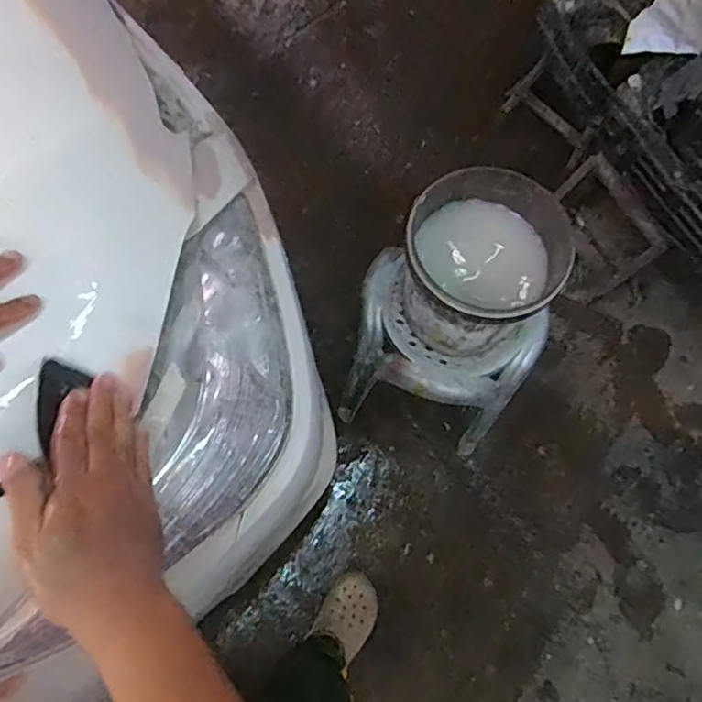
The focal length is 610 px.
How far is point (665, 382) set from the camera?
1552 mm

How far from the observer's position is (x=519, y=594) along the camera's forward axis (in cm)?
136.7

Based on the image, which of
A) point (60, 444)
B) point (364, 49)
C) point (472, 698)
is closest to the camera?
point (60, 444)

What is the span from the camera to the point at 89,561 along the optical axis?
1.231ft

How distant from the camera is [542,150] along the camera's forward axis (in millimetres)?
1644

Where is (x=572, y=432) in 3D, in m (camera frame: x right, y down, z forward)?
(0.548, 0.201, 1.501)

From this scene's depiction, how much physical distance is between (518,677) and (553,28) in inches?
56.23

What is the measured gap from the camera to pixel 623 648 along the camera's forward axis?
1.332 m

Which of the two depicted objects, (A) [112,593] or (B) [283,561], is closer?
(A) [112,593]

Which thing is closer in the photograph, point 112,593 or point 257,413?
point 112,593

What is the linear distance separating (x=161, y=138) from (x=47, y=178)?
141 mm

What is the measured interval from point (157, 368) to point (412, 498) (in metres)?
0.997

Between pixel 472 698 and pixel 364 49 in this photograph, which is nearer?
pixel 472 698

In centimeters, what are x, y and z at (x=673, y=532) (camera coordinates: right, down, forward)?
(75.3, 42.5, 141.7)

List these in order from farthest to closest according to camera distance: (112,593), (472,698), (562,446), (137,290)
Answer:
(562,446) > (472,698) > (137,290) > (112,593)

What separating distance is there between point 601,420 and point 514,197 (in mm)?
818

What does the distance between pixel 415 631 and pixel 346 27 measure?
5.566 feet

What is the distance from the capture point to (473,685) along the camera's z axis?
52.02 inches

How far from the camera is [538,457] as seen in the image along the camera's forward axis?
152.5cm

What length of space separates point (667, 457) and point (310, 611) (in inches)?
36.80

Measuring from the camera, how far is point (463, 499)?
4.714 feet

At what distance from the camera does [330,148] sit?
182.6cm

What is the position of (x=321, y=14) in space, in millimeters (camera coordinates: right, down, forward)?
(-92, -1037, 1866)
